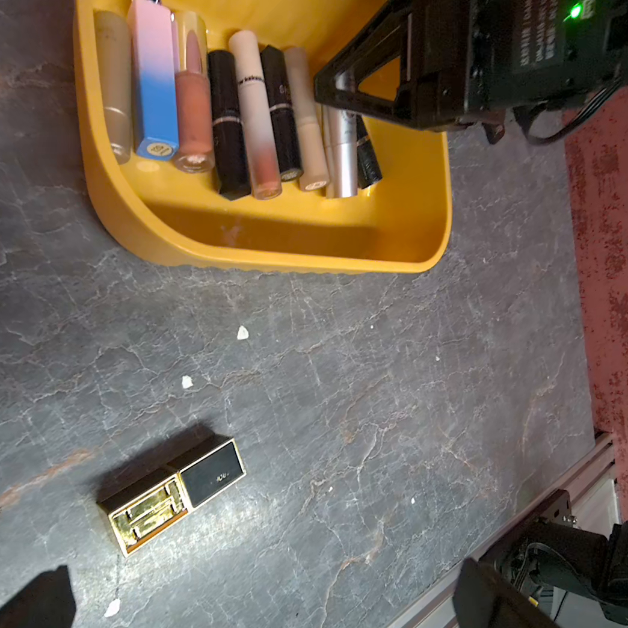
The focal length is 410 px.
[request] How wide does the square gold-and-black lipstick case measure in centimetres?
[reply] 2.6
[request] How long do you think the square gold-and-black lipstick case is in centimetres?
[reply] 7.3
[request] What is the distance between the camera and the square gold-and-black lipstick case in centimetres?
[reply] 20.4
